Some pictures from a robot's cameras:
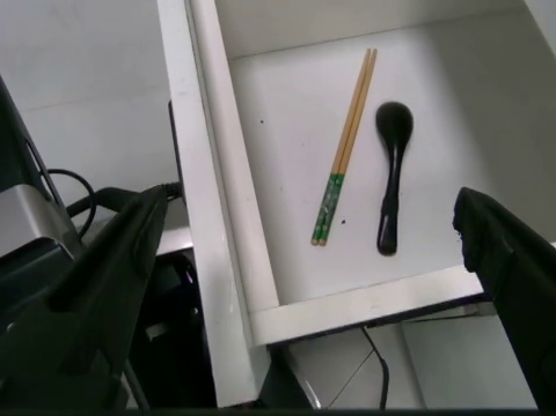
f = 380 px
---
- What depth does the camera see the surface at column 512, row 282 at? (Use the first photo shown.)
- It's 91 millimeters away.
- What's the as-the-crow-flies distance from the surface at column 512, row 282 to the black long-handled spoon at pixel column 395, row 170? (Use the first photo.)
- Best guess: 276 millimeters.
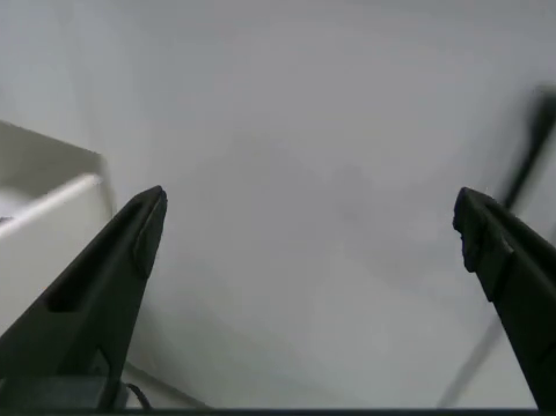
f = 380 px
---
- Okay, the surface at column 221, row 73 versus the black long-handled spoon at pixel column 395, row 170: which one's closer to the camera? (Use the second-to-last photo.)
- Pretty sure it's the surface at column 221, row 73.
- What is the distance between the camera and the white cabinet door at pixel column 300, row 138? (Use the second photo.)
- Roughly 267 millimeters from the viewpoint.
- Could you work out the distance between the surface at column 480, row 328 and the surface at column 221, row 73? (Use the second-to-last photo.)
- About 320 millimeters.
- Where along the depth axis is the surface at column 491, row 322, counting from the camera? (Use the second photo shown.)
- It's about 295 millimeters away.
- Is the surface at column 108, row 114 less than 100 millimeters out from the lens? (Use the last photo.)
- No
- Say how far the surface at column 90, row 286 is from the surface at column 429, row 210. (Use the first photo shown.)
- Just about 321 millimeters.
